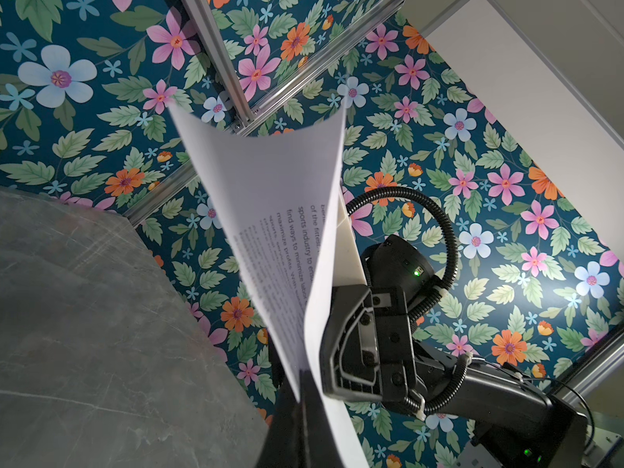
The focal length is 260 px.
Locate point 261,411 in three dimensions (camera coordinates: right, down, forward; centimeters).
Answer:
(-13.5, 43.7, 68.0)

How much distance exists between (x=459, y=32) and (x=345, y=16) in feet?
1.476

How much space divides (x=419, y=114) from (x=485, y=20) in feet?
1.498

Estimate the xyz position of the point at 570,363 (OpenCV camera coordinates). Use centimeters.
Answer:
(68.1, 32.0, 70.8)

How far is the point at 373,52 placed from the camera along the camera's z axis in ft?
2.605

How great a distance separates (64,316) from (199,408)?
0.836ft

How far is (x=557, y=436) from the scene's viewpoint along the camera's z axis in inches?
12.45

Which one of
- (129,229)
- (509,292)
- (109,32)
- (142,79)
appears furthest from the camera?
(509,292)

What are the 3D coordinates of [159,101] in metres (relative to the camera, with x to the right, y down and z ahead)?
(-0.293, -0.237, 0.494)

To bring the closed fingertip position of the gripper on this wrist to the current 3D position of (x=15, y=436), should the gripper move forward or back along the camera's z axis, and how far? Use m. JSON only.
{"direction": "forward", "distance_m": 0.133}

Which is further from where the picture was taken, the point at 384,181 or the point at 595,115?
the point at 595,115

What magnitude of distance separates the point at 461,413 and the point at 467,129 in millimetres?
725

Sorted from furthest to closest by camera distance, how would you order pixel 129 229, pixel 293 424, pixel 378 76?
pixel 378 76 > pixel 129 229 > pixel 293 424

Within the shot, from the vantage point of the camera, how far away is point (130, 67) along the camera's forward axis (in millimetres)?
409

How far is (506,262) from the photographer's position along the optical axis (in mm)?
727

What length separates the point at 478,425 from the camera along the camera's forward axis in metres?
0.380

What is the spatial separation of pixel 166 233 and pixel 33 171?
30.2 cm

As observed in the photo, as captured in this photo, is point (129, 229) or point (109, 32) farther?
point (129, 229)

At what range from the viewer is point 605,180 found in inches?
32.62

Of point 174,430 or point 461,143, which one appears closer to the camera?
point 174,430

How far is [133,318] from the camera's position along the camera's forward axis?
0.454 meters

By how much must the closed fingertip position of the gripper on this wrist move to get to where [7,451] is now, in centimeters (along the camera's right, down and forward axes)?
(-26.4, 12.8, 12.3)

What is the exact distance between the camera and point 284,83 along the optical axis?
28.64 inches

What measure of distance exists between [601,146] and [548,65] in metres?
0.290

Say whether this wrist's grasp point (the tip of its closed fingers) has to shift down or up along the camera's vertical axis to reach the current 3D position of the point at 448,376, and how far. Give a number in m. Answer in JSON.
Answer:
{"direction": "down", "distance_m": 0.092}

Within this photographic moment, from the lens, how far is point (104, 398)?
1.055 feet

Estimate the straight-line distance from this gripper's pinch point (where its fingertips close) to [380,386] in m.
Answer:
0.089
